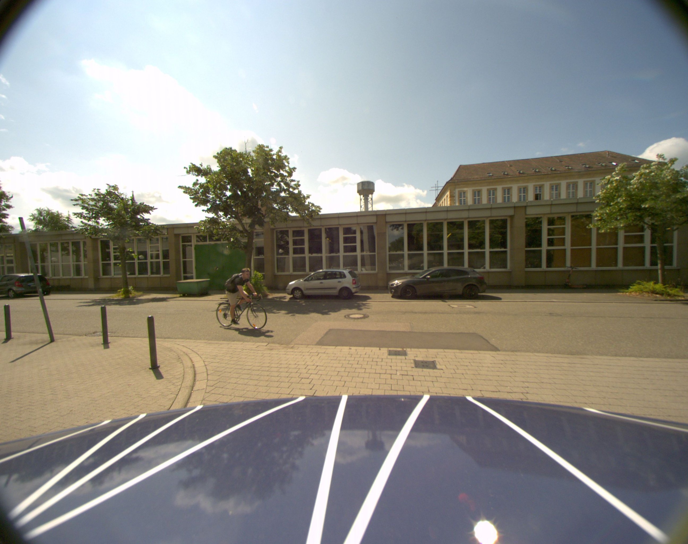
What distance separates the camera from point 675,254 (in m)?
12.5

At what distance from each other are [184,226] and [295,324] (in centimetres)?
1478

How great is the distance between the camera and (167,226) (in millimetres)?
17597

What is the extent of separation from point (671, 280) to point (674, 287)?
0.41 m

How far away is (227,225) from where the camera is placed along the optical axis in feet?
47.8

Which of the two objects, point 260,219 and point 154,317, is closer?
point 154,317

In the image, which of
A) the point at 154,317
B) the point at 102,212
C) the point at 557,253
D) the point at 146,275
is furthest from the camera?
the point at 146,275

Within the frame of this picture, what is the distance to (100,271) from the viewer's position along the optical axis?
1972 cm

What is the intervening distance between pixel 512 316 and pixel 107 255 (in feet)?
95.9

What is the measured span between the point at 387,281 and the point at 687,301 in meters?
13.1

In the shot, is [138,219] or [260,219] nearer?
[260,219]

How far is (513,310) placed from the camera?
9658 mm

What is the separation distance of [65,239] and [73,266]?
233 cm

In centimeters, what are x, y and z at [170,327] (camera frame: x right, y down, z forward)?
(-549, 165, 759)

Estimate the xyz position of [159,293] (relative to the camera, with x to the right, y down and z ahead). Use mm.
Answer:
(-12991, 1337, 16898)

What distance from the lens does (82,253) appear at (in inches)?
786

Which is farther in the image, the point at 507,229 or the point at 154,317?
the point at 507,229

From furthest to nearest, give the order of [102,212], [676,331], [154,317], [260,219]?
1. [102,212]
2. [260,219]
3. [154,317]
4. [676,331]

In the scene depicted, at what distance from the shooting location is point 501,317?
834 cm

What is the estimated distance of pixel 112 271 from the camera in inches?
767

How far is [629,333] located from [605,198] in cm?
675

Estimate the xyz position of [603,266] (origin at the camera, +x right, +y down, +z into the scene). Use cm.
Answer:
(1412, -45, 1323)

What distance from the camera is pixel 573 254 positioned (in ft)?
44.3
